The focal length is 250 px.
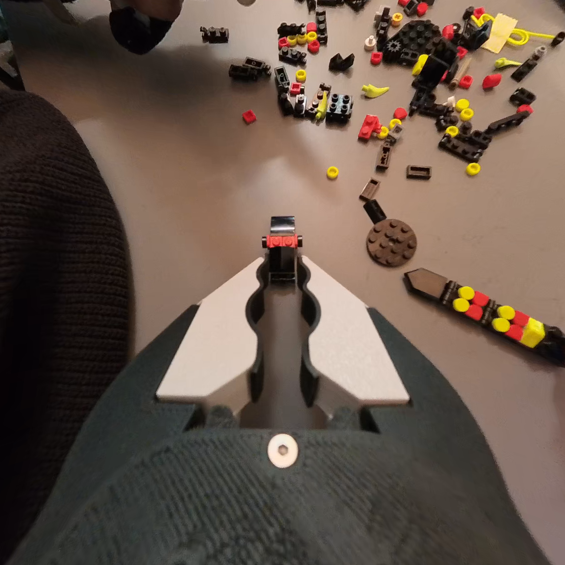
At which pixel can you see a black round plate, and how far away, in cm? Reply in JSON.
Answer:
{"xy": [391, 242], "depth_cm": 16.3}

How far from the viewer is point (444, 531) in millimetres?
41

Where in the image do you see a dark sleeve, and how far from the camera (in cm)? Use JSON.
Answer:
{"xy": [37, 240], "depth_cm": 13.1}

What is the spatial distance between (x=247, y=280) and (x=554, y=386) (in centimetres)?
18.9

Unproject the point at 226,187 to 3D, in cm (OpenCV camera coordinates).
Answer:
(-4.0, -6.9, 17.9)

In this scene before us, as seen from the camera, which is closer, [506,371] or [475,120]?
[506,371]

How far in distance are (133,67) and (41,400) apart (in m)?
0.246

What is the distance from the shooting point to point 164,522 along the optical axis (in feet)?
0.137

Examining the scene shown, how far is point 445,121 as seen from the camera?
0.174m

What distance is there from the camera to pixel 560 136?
0.556ft

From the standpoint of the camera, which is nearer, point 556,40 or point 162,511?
point 162,511

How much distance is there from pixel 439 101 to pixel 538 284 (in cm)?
14.5

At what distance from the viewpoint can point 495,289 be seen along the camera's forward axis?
0.513ft

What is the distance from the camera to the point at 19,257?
0.400ft

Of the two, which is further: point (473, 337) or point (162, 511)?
point (473, 337)

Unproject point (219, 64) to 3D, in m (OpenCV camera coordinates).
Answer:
(-0.050, -0.175, 0.196)

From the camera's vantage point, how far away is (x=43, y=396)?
0.129m

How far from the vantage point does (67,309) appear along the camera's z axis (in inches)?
5.52

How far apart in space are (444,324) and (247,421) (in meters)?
0.137
